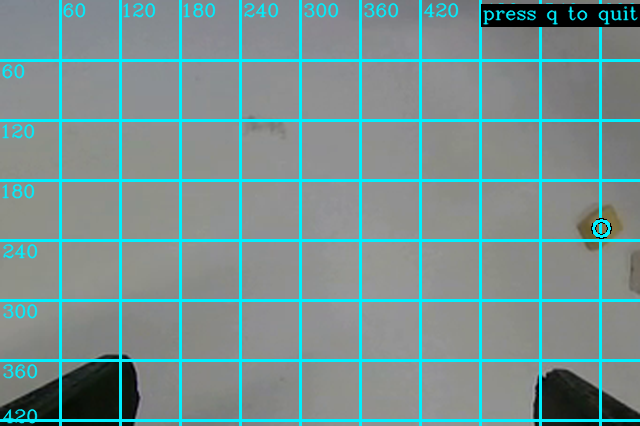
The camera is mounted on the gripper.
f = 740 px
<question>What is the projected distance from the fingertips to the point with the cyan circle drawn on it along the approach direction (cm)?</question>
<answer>29.6 cm</answer>
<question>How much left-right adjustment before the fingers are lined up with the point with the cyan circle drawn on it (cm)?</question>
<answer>right: 17.7 cm</answer>
